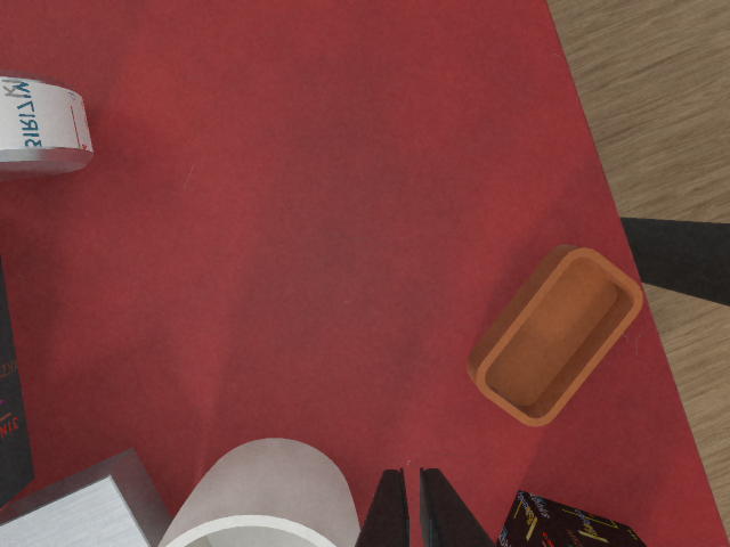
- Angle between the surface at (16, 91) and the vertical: 39 deg
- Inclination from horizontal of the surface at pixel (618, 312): 90 deg
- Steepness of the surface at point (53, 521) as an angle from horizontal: 0 deg
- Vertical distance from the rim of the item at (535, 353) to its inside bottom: 18 mm
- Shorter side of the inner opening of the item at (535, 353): 41 mm
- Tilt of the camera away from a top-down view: 8 deg
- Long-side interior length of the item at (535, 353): 84 mm
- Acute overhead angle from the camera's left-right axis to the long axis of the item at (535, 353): 53 deg
